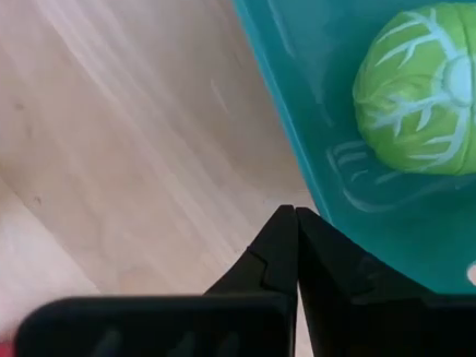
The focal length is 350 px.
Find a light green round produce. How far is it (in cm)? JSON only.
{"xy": [451, 91], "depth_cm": 9.4}
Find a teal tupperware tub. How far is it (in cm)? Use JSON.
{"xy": [433, 222], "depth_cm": 13.6}
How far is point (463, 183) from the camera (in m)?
0.131
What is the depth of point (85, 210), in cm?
13.0
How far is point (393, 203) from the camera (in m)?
0.133
